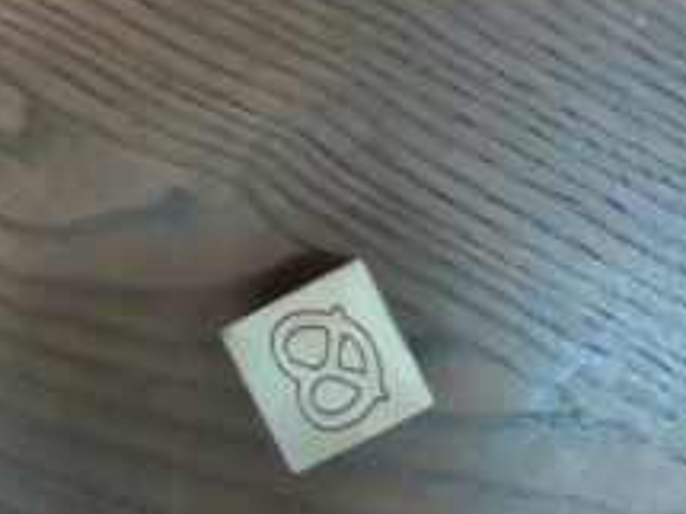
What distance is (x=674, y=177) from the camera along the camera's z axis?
8.70 inches

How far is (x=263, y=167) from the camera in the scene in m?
0.221

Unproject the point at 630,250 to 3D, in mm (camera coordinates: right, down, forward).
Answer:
(58, -1, 221)

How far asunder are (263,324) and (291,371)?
10 mm

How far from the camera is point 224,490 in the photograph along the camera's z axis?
0.220 metres

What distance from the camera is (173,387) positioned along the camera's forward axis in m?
0.220

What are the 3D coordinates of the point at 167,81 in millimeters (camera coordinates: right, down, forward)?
(-37, -36, 221)

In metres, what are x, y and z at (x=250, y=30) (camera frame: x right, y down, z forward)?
(-0.020, -0.046, 0.221)

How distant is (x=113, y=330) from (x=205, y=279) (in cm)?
2.3

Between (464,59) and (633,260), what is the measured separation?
0.177 ft

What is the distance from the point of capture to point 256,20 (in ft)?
0.726

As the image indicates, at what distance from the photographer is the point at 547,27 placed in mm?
222

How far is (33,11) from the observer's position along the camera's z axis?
8.72 inches

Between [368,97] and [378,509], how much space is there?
0.087 metres

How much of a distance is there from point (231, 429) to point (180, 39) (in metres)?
0.083

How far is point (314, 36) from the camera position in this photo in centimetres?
22.1

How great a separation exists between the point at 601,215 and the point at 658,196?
0.040 ft

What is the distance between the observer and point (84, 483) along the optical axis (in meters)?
0.220
